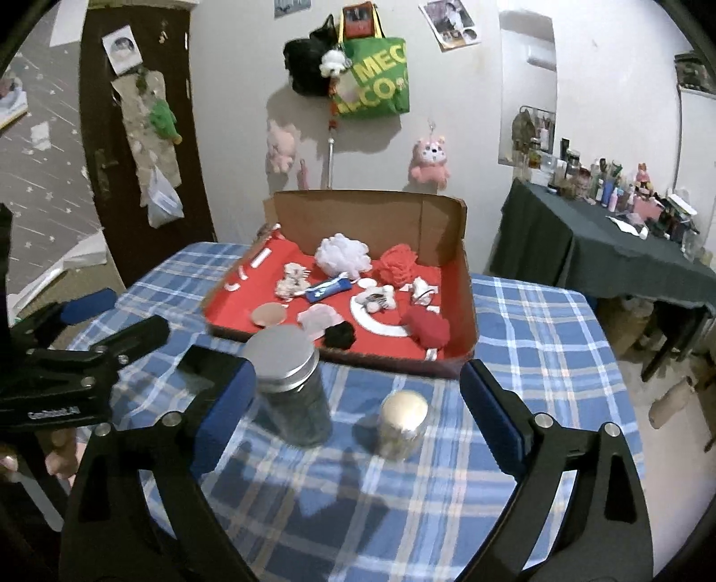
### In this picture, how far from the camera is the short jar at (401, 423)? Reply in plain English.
Around 19.1 centimeters.

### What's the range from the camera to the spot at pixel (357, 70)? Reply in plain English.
Approximately 86.4 centimeters.

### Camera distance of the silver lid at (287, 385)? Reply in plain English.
Looks like 17.8 centimeters.

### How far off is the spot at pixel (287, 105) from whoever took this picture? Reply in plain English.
About 118.2 centimeters.

